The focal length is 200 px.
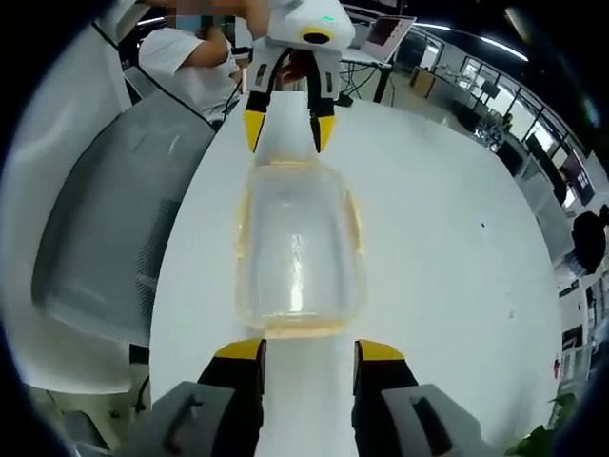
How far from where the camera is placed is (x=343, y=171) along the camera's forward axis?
32.7 centimetres

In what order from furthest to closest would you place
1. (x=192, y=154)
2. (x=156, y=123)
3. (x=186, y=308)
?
(x=192, y=154), (x=156, y=123), (x=186, y=308)

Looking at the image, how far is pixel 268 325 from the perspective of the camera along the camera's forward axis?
0.20 meters

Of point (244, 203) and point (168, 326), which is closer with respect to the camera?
point (168, 326)

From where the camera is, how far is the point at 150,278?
21.9 centimetres

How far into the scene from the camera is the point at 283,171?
31.3 cm

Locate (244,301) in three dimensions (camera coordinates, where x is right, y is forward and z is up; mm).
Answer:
(-70, 214, -65)

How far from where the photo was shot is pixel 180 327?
18.8 cm

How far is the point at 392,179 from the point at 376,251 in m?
0.16

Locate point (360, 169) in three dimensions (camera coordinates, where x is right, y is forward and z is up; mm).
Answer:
(98, 334, 133)

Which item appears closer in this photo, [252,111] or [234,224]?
[252,111]

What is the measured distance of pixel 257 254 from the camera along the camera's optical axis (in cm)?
24.2

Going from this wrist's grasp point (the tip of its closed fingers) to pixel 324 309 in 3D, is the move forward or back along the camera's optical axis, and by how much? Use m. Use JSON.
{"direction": "forward", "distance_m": 0.090}

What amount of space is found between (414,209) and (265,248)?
25.0cm

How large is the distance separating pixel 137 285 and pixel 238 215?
0.18m

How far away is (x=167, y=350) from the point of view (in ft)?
0.56

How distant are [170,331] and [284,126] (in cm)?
43.3

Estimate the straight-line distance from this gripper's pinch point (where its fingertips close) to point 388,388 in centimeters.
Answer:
7.2

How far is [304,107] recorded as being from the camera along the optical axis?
449 millimetres

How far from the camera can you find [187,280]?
8.53 inches

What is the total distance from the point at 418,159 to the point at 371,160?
0.14m

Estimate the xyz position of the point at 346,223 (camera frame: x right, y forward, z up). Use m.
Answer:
(0.058, 0.276, 0.029)

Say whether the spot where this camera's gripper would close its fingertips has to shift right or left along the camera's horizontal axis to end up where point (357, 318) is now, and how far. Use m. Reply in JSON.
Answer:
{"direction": "right", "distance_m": 0.048}

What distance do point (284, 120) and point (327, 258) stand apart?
35.0cm

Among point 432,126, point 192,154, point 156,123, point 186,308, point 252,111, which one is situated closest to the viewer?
point 252,111

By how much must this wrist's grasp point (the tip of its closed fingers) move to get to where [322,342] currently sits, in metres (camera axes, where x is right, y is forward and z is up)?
(0.007, 0.072, -0.052)
